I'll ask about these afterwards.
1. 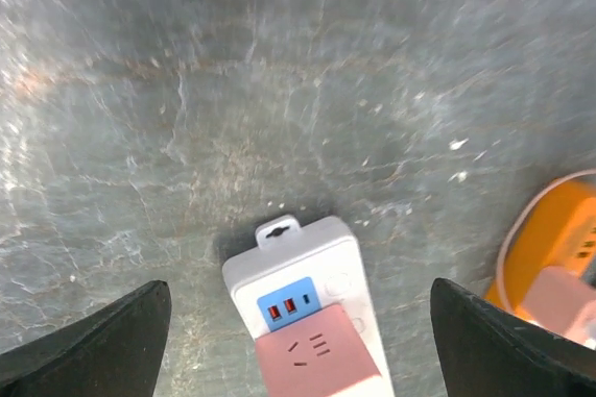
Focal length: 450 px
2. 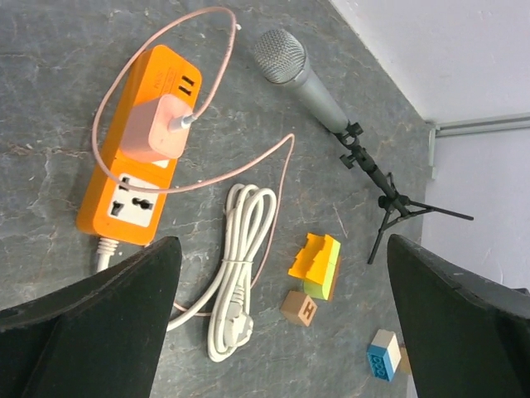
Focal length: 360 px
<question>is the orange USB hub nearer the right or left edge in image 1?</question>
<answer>Right</answer>
